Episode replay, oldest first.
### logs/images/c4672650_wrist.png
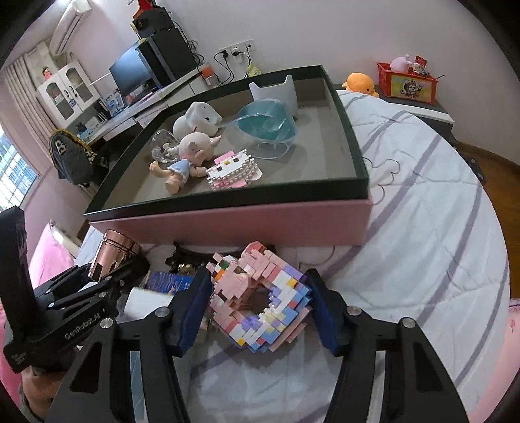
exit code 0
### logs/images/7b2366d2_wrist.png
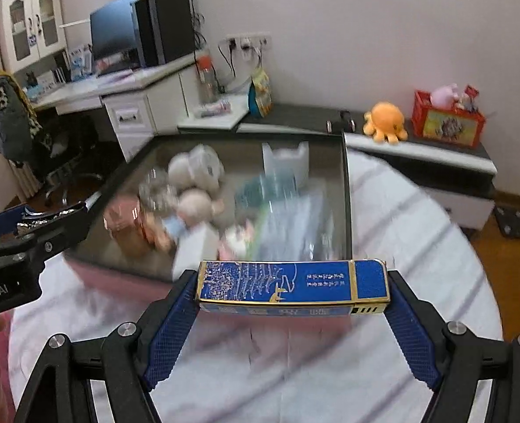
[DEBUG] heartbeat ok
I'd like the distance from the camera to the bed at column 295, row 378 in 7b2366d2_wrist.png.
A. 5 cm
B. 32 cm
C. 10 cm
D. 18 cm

D

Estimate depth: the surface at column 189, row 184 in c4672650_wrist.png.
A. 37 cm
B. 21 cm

B

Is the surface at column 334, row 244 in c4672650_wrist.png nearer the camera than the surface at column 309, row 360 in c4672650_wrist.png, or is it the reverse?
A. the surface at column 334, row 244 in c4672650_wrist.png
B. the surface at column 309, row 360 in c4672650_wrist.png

B

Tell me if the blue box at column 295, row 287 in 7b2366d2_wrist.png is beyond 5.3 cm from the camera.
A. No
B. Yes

B

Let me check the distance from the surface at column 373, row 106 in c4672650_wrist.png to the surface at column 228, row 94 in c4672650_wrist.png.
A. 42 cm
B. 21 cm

B

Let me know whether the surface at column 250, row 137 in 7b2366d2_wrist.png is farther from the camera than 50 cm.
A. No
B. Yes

A

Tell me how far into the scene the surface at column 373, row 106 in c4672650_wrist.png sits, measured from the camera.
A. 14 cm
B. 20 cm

B

